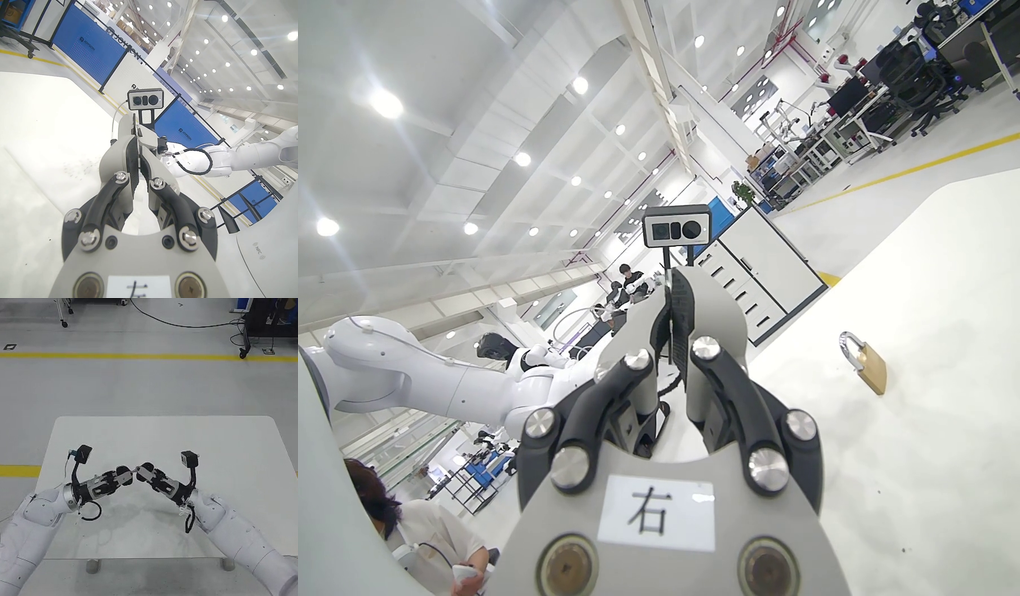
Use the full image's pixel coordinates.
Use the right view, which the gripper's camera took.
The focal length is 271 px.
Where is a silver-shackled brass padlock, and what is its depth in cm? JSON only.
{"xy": [864, 362], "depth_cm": 26.6}
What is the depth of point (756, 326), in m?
2.383
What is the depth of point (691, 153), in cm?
583.7
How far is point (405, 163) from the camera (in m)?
2.452
